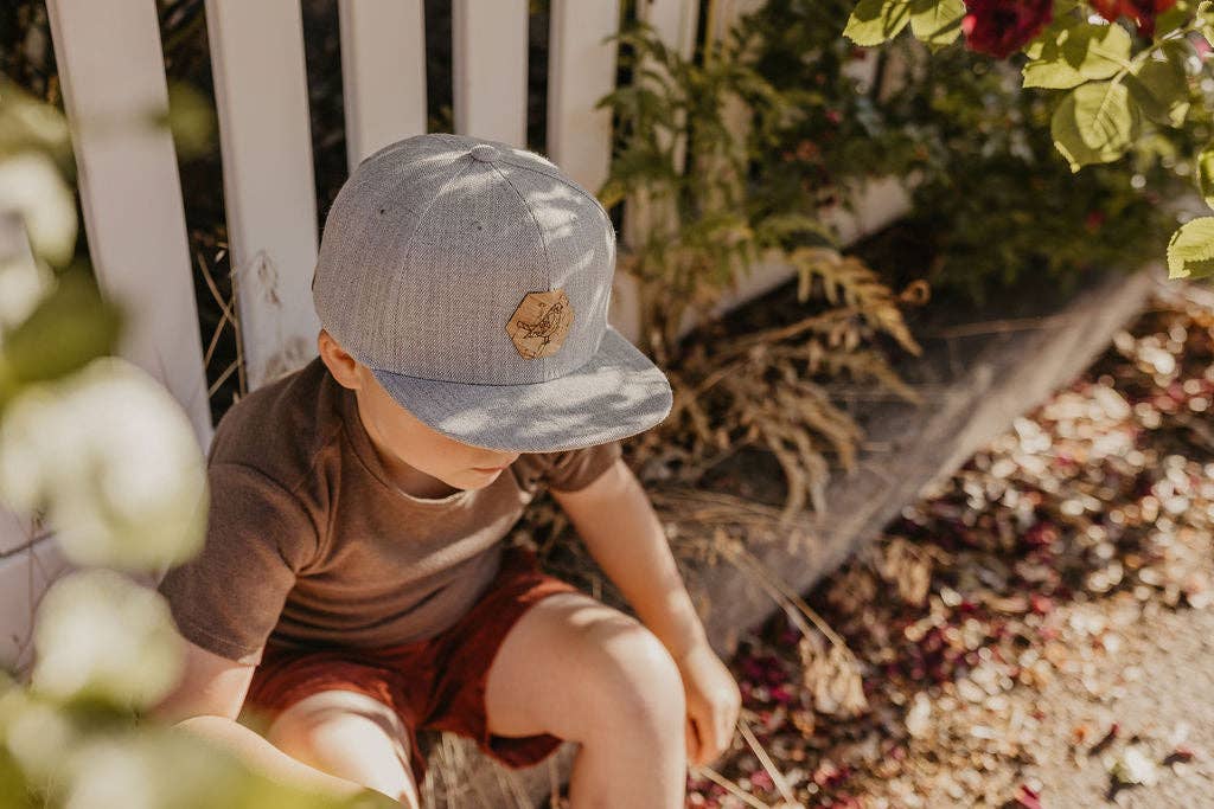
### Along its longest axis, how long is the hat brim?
roughly 164 millimeters

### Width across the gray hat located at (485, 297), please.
roughly 163 millimeters

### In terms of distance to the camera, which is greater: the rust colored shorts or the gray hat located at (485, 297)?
the rust colored shorts

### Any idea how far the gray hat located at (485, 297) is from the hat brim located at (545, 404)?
roughly 78 millimeters

